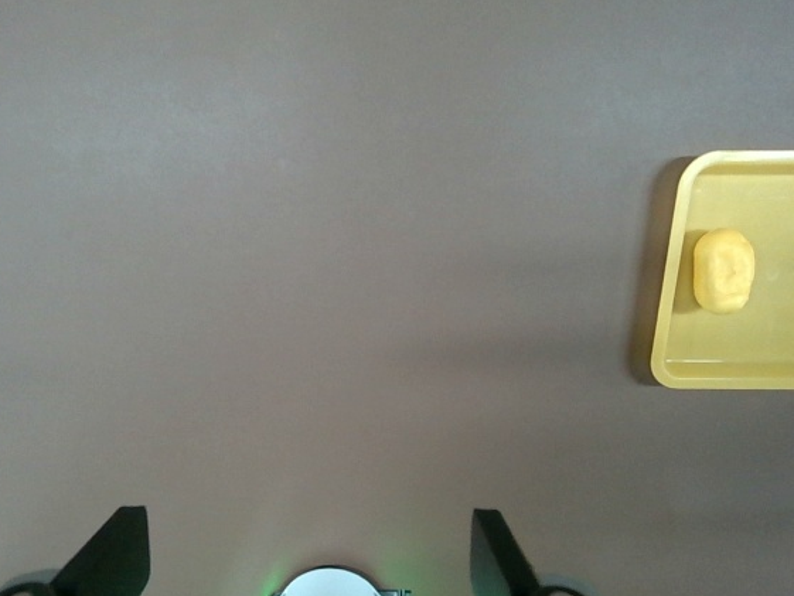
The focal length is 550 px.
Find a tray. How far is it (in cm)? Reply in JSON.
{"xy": [725, 367], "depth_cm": 63.8}
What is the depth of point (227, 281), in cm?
64.2
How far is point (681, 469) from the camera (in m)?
0.67
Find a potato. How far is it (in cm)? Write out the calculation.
Pixel: (722, 268)
Opposite edges: (723, 230), (723, 313)
Span in the image = 313 - 230 = 83 px
Real span ≈ 9.0 cm
Distance = focal length * real span / span in the image = 550 * 9.0 / 83 = 59.6 cm
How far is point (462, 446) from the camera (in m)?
0.68
